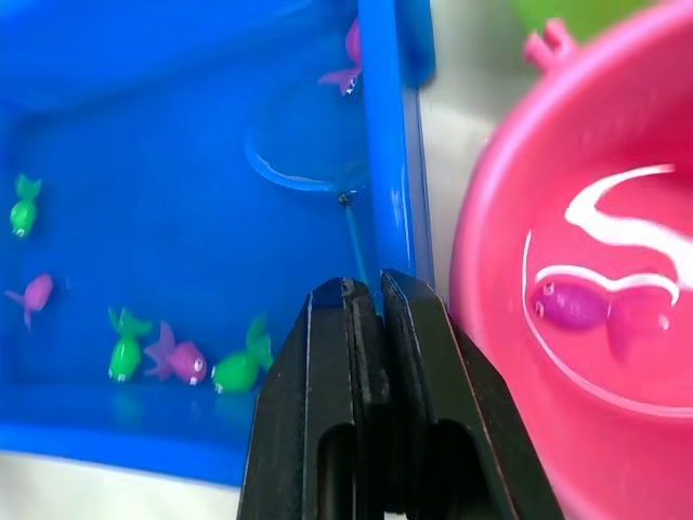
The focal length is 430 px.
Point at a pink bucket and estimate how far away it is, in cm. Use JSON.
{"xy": [578, 200], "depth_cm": 14.4}
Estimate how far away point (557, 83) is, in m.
0.091
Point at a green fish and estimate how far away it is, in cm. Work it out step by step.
Pixel: (23, 216)
Endpoints: (19, 237), (29, 178)
Apparent size = sqrt((29 - 19)**2 + (237 - 178)**2) = 60 px
Actual size ~ 3.4 cm
Depth = focal length * actual size / apparent size = 430 * 3.4 / 60 = 24.4 cm
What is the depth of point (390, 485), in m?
0.063
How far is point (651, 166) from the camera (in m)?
0.137
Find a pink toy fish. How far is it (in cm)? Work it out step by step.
Pixel: (181, 360)
Endpoints: (165, 379), (188, 341)
Apparent size = sqrt((188 - 165)**2 + (379 - 341)**2) = 44 px
Actual size ~ 2.0 cm
Depth = focal length * actual size / apparent size = 430 * 2.0 / 44 = 19.5 cm
